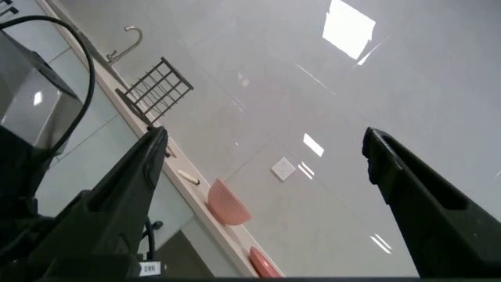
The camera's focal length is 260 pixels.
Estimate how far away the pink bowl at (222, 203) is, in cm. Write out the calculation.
True size: about 12.5 cm
Endpoints: (209, 188), (240, 224)
Size in the image = sqrt((240 - 209)^2 + (224 - 188)^2) = 48 px
Depth = focal length * true size / size in the image = 260 * 12.5 / 48 = 67.7 cm
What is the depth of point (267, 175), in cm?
122.0
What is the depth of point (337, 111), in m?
1.280
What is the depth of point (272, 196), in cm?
117.8
